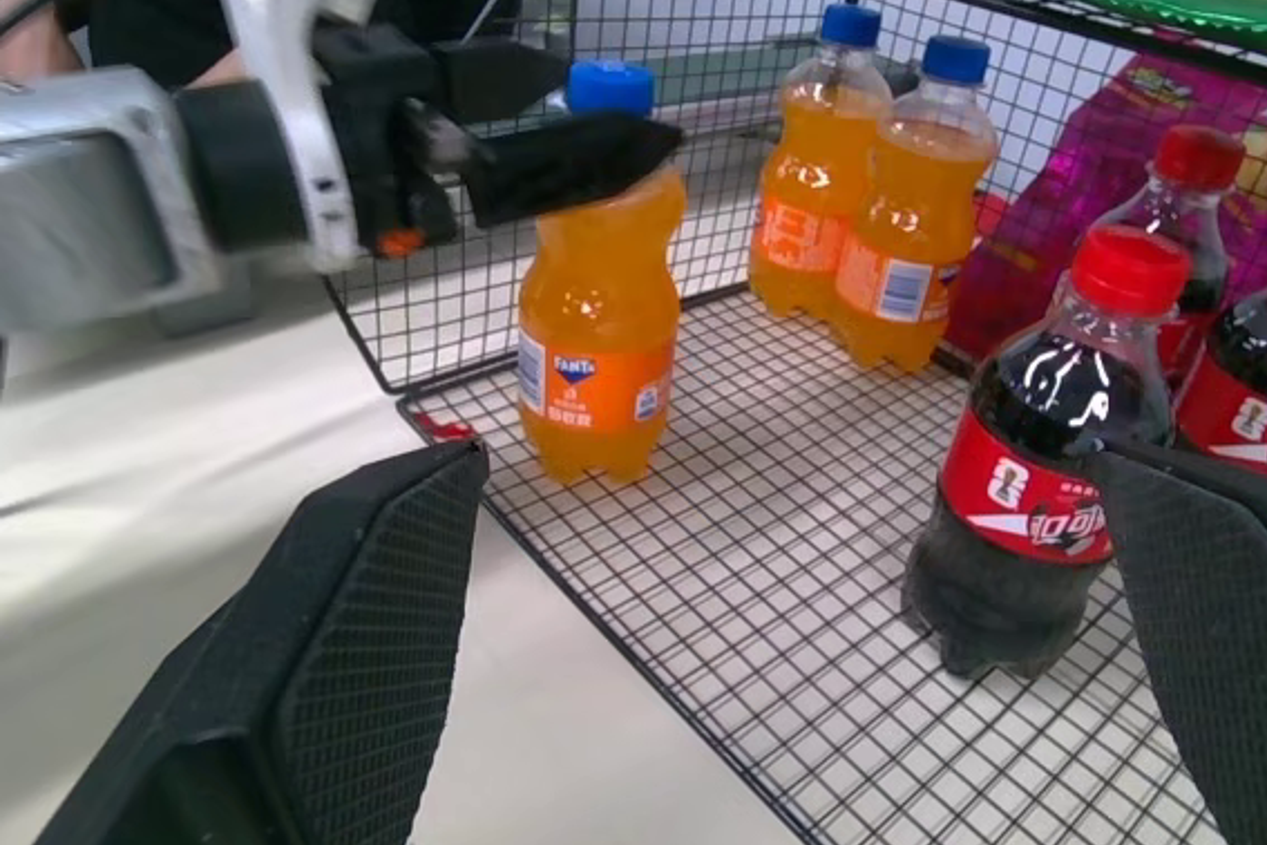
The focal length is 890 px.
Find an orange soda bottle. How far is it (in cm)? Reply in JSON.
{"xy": [910, 235], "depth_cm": 42.8}
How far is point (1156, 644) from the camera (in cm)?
8.7
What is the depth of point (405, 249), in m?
0.255
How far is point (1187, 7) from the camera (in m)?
0.170
